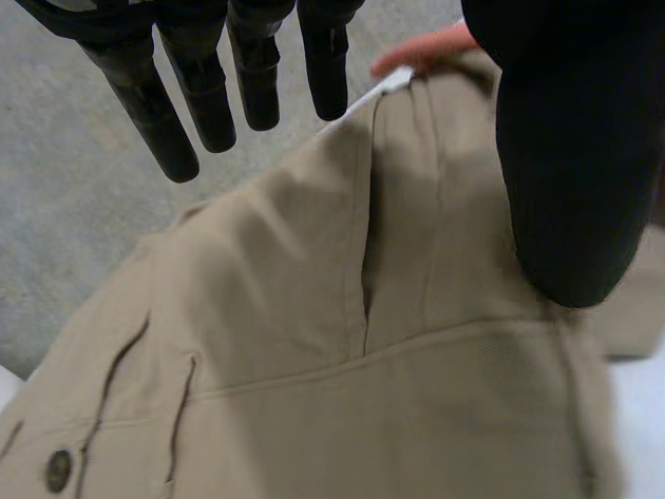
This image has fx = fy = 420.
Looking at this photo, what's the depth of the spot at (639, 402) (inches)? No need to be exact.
I'd estimate 4 in.

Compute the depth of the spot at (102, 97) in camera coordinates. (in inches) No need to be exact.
It's roughly 18 in from the lens.

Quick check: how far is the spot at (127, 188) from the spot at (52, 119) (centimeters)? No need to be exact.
10 cm or so.

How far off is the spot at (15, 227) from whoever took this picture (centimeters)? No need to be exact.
Around 45 cm.

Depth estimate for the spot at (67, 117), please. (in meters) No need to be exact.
About 0.45 m.

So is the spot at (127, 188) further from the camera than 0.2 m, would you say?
Yep

